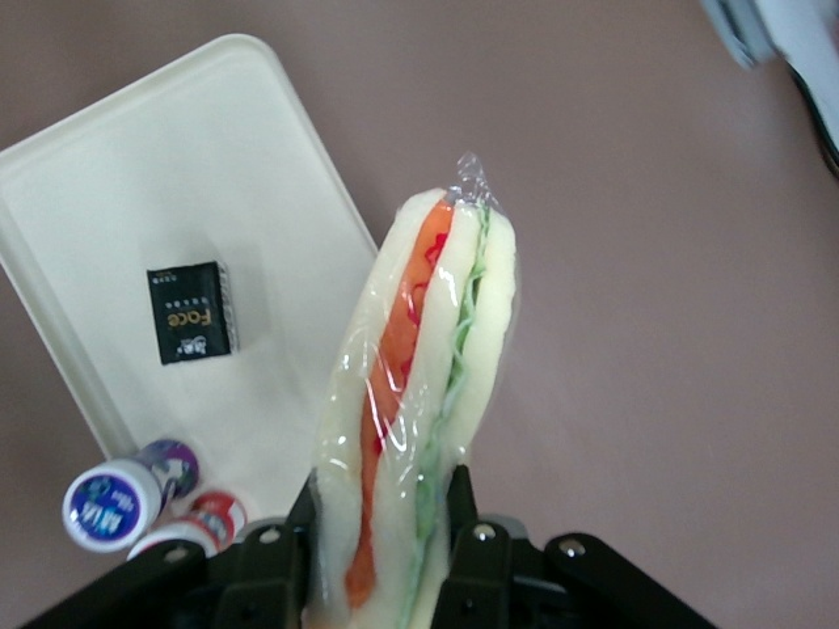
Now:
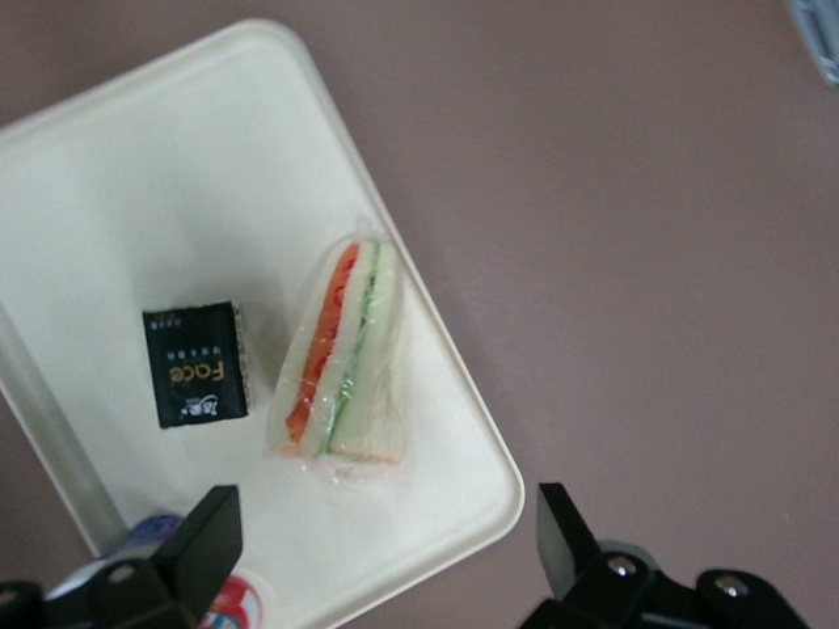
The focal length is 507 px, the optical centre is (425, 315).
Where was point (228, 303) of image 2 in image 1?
[214, 263]
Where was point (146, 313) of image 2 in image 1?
[149, 271]
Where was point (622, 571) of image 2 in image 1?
on the gripper
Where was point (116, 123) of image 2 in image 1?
[127, 121]
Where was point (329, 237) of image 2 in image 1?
[298, 209]
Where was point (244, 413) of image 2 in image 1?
[227, 351]
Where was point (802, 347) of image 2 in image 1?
[720, 300]
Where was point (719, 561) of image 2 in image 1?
[644, 490]
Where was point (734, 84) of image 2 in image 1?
[652, 67]
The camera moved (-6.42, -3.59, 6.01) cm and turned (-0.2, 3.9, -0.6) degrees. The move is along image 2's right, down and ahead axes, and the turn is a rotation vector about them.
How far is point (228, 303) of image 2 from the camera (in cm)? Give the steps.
Match in image 1: (214, 263)
Lens distortion: small
With the camera's turn undone = (214, 263) rotated by (0.2, -3.9, 0.6) degrees = (173, 257)
Shift in x = 173 − 228 = -55 px
Pixels from centre = 173 − 425 = -252 px
Depth = (focal length × move right − pixels from centre × move ahead) / shift = (507 × (-6.42) − (-252) × 6.01) / (-55) = (-3254.94 − (-1514.52)) / (-55) = -1740.42 / (-55) = 31.6 cm
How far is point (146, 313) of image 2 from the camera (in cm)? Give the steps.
Match in image 1: (149, 271)
Lens distortion: small
With the camera's turn undone = (149, 271) rotated by (0.2, -3.9, 0.6) degrees = (103, 264)
Shift in y = 264 − 313 = -49 px
Pixels from centre = 264 − 315 = -51 px
Depth = (focal length × move down − pixels from centre × move ahead) / shift = (507 × (-3.59) − (-51) × 6.01) / (-49) = (-1820.13 − (-306.51)) / (-49) = -1513.62 / (-49) = 30.9 cm
